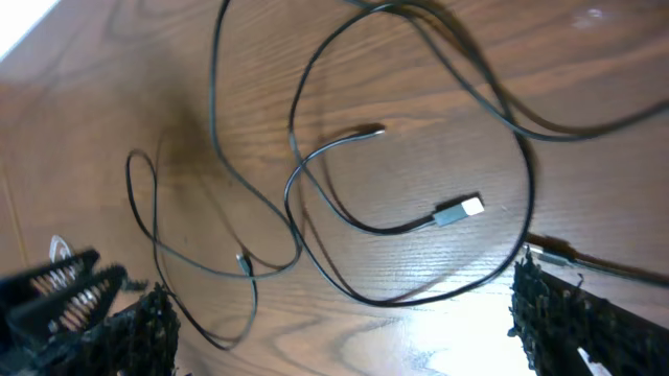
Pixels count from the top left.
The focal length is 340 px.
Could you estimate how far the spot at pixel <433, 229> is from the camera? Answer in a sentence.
Its depth is about 30.3 cm.
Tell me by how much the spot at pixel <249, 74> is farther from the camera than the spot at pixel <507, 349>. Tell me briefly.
By about 9.3 cm.
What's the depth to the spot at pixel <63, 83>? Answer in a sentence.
I'd say 58.3 cm.
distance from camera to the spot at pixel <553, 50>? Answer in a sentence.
It's roughly 24.1 cm from the lens.
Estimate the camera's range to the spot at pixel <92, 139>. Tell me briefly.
About 56.2 cm.
